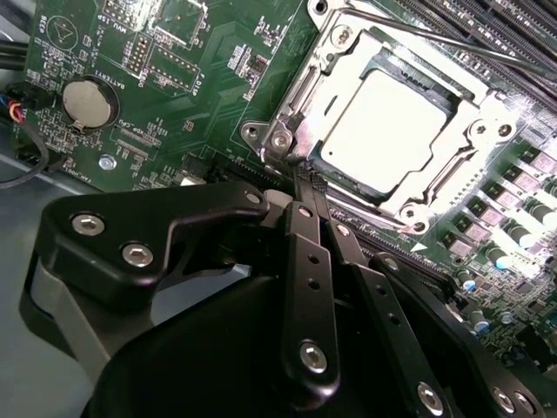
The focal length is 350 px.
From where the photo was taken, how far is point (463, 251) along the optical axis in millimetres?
169

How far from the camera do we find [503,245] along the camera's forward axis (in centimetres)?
17.4

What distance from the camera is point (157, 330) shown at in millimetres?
66

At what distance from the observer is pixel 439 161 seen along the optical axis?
14.9 cm

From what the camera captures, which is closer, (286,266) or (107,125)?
(286,266)

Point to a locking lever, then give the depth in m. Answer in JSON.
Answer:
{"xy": [452, 39], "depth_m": 0.129}

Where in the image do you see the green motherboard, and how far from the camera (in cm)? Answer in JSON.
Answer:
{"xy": [208, 52], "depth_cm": 13.8}

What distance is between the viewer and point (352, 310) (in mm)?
94

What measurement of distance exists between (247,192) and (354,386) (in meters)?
0.067

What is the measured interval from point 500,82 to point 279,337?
0.453 ft

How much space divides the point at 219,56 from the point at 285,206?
0.067m

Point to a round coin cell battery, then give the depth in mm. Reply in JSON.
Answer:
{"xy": [89, 102], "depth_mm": 142}

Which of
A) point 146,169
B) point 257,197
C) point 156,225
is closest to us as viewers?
point 156,225

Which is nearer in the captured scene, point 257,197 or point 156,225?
point 156,225

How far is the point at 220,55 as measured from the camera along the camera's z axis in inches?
5.44

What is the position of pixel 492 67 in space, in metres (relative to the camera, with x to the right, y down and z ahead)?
(0.085, -0.055, 0.135)

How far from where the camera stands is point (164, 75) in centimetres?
14.2

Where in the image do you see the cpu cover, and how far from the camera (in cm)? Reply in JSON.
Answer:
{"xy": [348, 49], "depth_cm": 13.0}

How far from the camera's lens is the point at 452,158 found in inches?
5.88

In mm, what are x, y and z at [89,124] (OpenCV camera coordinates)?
(-81, -35, 147)

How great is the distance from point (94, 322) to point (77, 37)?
12.3cm
